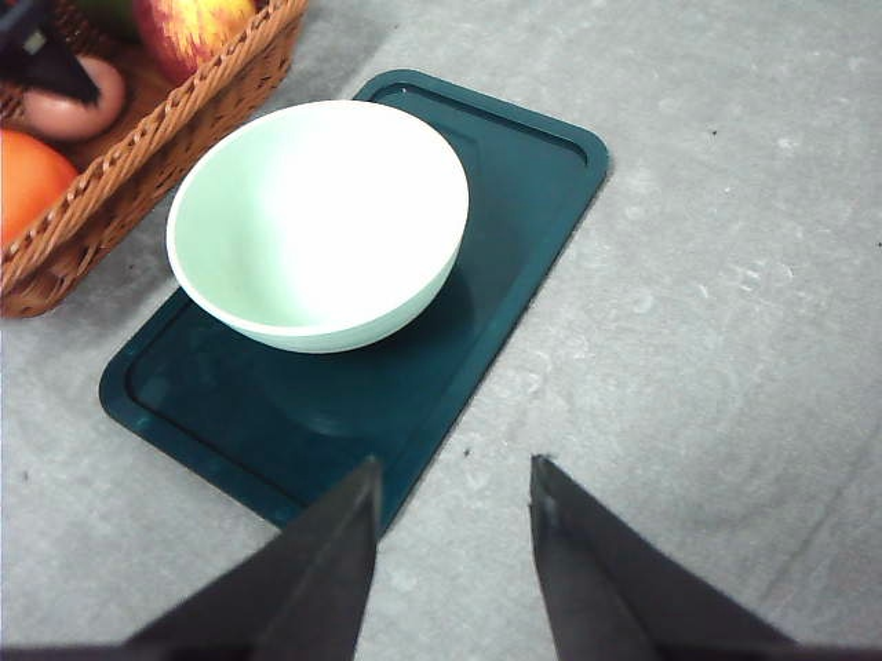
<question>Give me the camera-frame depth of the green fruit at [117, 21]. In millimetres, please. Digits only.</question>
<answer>393</answer>
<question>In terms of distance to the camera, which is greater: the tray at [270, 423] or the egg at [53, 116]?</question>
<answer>egg</answer>
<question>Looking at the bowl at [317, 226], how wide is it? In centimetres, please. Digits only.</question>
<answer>12.7</answer>
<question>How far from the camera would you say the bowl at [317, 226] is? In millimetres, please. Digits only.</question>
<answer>326</answer>
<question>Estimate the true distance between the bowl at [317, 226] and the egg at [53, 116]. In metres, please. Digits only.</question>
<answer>0.183</answer>
